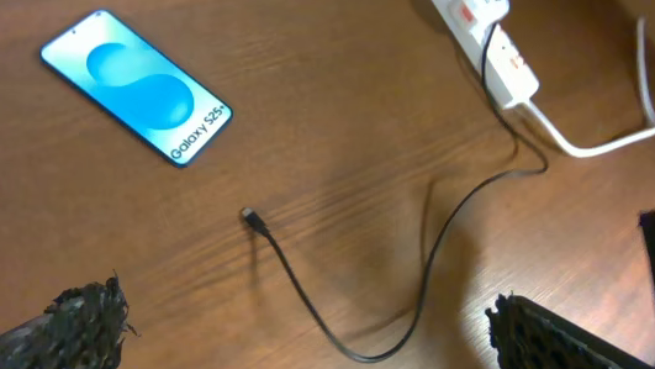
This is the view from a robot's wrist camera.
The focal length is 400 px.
Q1. Between the surface at (x=426, y=367) and the surface at (x=424, y=136), what's closest to the camera? Answer in a sentence.
A1. The surface at (x=426, y=367) is nearer the lens.

Q2. Now find how far the surface at (x=459, y=306) is from the surface at (x=313, y=360). Answer in a sentence.
A2. I'd say 6.2 in.

Q3. From the camera's point of view, is the surface at (x=349, y=248) more than 20 in away?
A3. no

Q4. nearer the camera? the surface at (x=313, y=360) or the surface at (x=459, y=306)
Answer in a sentence.
A4. It's the surface at (x=313, y=360).

Q5. I'd like the distance from the camera to the surface at (x=83, y=233). Answer in a sentence.
A5. The depth is 12.0 in.

Q6. Need depth of the surface at (x=178, y=56) from the camera. Answer in a sentence.
A6. It's 15.0 in away.

